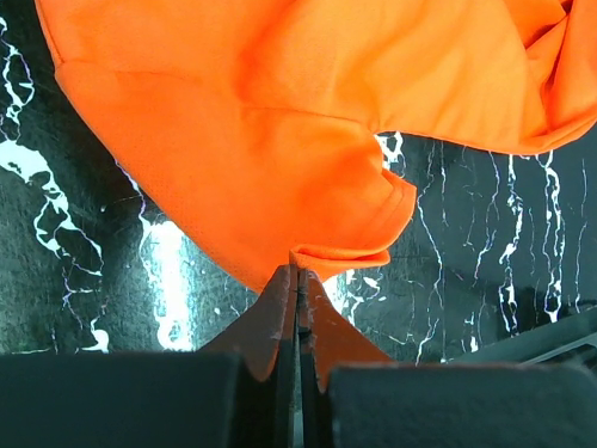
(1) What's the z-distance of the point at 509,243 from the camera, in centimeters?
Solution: 38.8
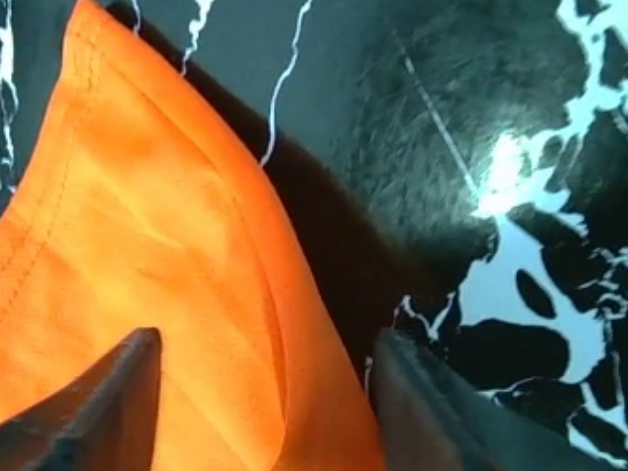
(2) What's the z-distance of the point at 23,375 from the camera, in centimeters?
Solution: 20.3
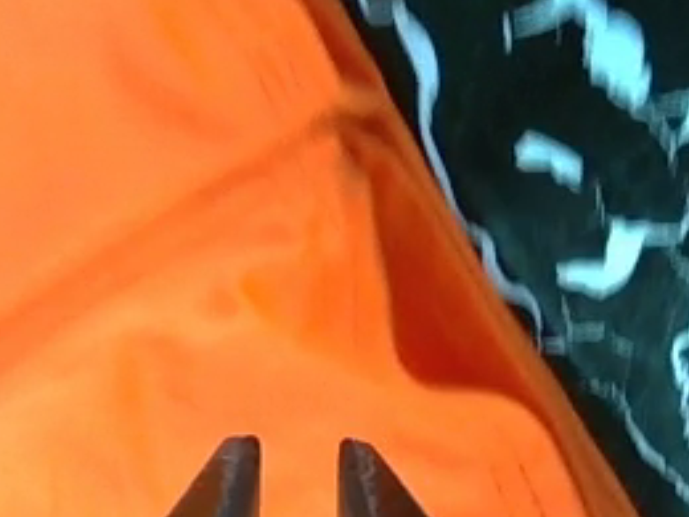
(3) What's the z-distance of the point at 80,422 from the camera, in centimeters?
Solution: 22.1
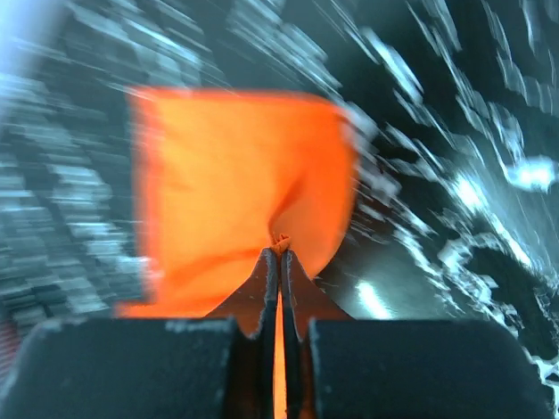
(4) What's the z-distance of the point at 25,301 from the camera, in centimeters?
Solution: 58.3
